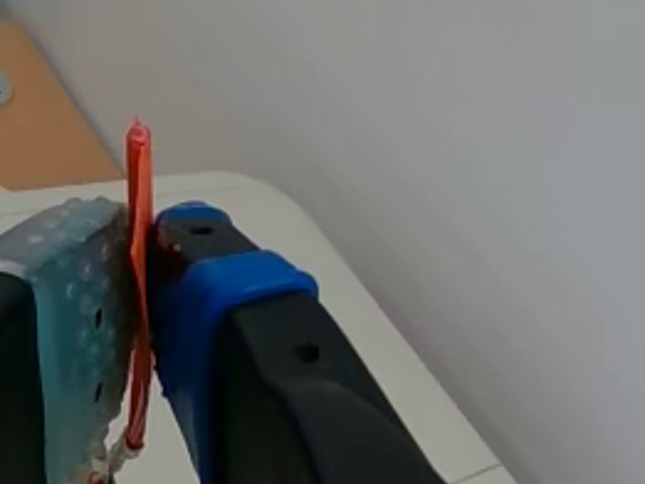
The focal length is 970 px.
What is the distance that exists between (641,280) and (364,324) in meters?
0.178

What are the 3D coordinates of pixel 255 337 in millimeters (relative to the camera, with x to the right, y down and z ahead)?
(-7, 9, 93)

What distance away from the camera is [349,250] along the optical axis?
0.795m

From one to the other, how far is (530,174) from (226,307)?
0.585m

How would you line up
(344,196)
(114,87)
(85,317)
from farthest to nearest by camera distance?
(114,87) > (344,196) > (85,317)

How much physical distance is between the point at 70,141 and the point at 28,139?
4.6cm

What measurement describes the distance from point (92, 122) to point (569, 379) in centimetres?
60.0

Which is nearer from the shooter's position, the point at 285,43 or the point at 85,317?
the point at 85,317

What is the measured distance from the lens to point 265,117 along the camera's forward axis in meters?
0.842

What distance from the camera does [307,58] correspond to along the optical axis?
0.791m

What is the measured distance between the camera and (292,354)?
91 mm

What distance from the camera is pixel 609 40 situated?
1.993 feet

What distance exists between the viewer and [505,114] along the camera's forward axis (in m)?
0.670

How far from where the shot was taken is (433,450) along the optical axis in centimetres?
60.8

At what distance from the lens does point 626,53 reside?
601mm

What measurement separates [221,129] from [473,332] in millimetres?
312

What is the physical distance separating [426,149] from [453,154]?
0.024 meters

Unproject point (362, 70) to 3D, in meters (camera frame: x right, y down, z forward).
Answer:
(0.029, -0.133, 0.754)

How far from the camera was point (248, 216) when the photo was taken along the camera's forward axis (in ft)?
2.254

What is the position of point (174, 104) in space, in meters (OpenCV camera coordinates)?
(-0.145, -0.133, 0.931)

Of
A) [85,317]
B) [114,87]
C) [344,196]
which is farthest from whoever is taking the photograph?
[114,87]

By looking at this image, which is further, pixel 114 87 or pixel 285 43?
pixel 114 87
